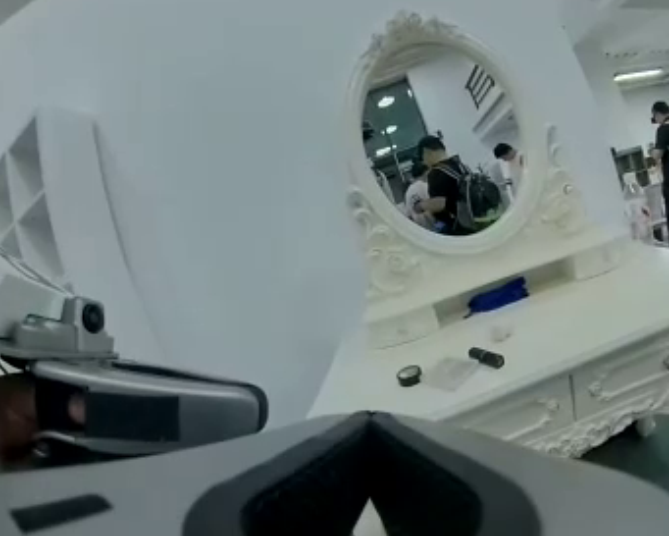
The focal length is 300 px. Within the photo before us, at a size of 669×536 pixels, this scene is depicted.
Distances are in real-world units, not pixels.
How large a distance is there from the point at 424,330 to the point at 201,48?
1.17 metres

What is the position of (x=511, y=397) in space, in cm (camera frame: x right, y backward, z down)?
(27.8, -40.1, 20.9)

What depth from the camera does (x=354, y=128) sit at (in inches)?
30.91

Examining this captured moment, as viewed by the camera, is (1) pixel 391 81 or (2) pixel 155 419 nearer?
(2) pixel 155 419

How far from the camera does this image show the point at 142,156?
37.89 inches

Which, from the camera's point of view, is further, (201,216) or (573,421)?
(201,216)

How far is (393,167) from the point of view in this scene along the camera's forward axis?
2.689ft

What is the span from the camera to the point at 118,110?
96.3cm

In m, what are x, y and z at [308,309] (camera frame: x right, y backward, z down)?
(-0.079, -0.902, 0.126)

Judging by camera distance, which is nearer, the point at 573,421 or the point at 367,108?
the point at 573,421

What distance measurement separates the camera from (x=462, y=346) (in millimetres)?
579

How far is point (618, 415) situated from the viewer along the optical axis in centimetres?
37.4

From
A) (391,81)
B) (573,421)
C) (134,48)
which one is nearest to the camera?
(573,421)

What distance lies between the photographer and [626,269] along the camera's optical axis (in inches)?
20.99

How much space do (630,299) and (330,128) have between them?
2.816 feet

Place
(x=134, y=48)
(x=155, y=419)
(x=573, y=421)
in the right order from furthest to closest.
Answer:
(x=134, y=48)
(x=573, y=421)
(x=155, y=419)

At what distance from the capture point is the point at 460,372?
476mm

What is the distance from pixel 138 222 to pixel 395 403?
1.05 meters

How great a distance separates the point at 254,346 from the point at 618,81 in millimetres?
5661

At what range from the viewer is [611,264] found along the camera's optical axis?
0.57m

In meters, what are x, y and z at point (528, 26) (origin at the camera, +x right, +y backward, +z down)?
(0.569, -0.635, -0.744)

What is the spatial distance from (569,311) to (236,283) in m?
0.92

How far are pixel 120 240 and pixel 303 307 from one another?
2.532 ft
